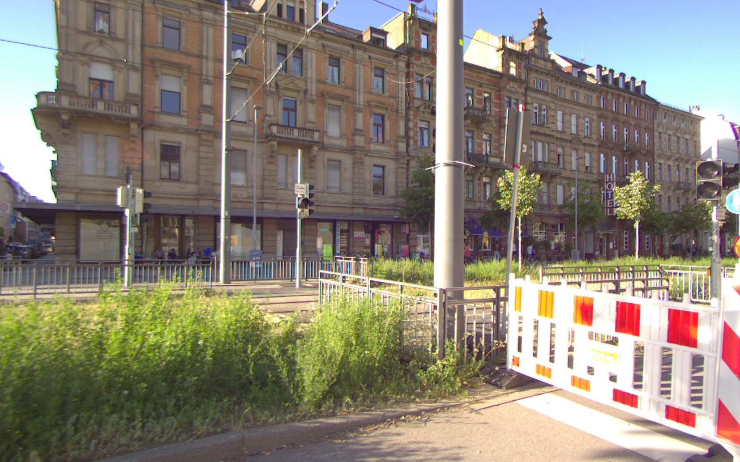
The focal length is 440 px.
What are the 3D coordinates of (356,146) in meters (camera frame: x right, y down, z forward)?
(-1.04, -6.09, 33.38)

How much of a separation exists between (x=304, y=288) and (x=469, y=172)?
29.4 meters

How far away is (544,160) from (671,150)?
1086 inches

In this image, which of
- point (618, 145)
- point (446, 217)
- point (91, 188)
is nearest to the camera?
point (446, 217)

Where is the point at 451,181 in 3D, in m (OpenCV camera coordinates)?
(0.93, -0.54, 5.07)

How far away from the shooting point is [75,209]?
24.4m

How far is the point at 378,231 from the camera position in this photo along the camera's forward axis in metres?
37.8

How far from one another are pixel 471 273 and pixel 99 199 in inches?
828

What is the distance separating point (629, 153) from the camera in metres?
52.8

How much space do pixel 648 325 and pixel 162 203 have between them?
90.9 ft

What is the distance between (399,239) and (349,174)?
6505mm

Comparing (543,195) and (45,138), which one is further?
(543,195)

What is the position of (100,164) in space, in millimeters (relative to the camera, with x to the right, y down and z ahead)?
(-15416, -3635, 25156)

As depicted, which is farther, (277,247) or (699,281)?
(277,247)

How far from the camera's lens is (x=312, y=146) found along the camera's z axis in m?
30.8

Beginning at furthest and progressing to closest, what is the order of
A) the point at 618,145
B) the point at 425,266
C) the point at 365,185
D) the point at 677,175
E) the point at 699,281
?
1. the point at 677,175
2. the point at 618,145
3. the point at 365,185
4. the point at 425,266
5. the point at 699,281

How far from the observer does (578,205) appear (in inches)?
1586

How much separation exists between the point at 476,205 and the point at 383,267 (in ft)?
80.5

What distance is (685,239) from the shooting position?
59863 millimetres

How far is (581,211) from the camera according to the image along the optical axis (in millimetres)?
40073

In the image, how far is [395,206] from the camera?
35.3 m

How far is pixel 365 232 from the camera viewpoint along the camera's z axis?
4036 centimetres

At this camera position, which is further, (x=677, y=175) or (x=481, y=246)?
(x=677, y=175)
